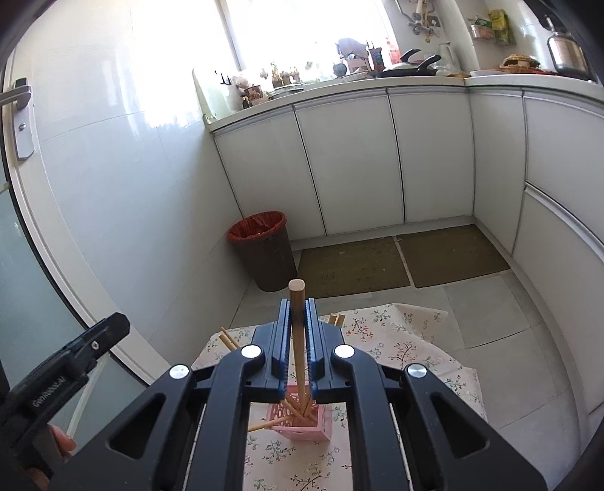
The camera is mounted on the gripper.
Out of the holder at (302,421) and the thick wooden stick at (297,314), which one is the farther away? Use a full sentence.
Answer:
Given the holder at (302,421) and the thick wooden stick at (297,314), the farther one from the lens is the holder.
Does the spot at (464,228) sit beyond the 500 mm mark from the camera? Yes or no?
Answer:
Yes
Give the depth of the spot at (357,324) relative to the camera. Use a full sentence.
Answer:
The camera sees the spot at (357,324) at a depth of 45.2 cm.
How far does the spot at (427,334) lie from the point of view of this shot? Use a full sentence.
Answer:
The camera is separated from the spot at (427,334) by 47.6 cm.
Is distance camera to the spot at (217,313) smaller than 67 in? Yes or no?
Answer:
Yes
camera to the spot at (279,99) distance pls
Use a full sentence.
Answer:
From the viewpoint of this photo, the spot at (279,99) is 81.5 cm away.
